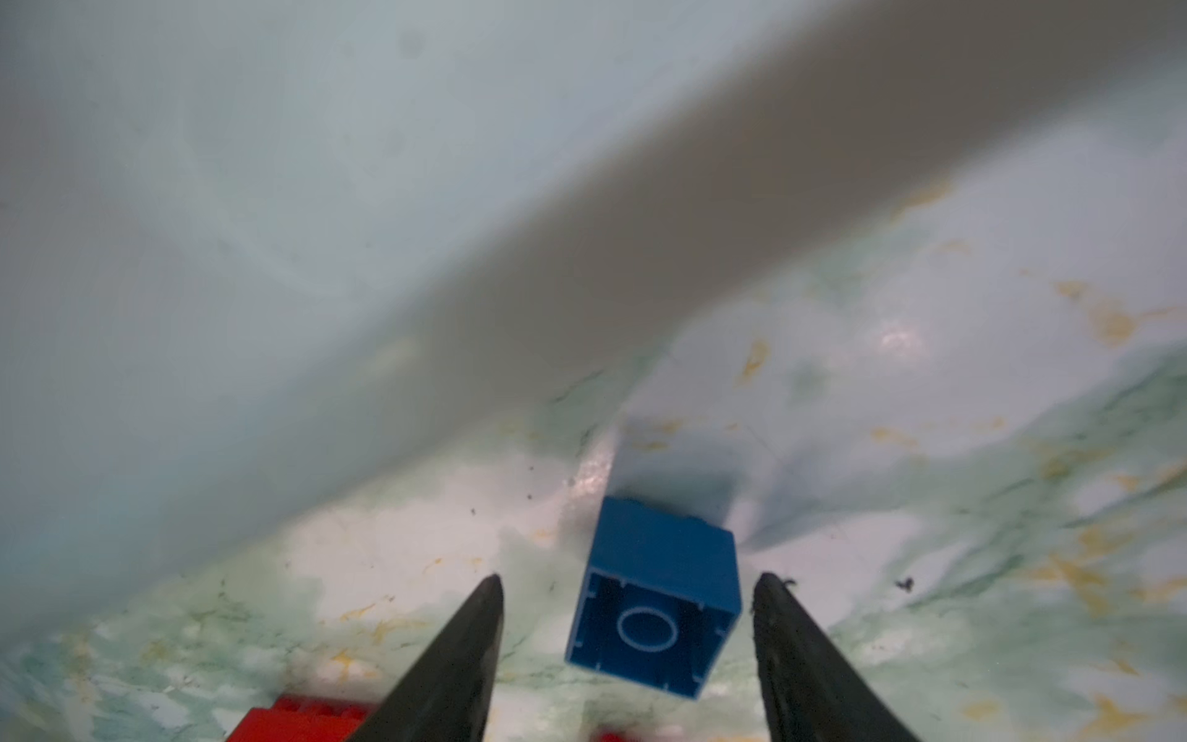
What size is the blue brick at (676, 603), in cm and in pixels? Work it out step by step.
Physical size ~ 3.2 cm
Opposite edges: (584, 576), (735, 621)
Apparent size = sqrt((735 - 584)**2 + (621 - 576)**2) = 158 px
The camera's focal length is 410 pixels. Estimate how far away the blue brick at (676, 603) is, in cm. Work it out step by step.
Depth = focal length * physical size / apparent size = 410 * 3.2 / 158 = 8.3 cm
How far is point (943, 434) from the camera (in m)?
0.088
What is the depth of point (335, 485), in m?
0.117
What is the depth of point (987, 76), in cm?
6.3
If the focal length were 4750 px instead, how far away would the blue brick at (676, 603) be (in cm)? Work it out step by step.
Depth = focal length * physical size / apparent size = 4750 * 3.2 / 158 = 96.2 cm
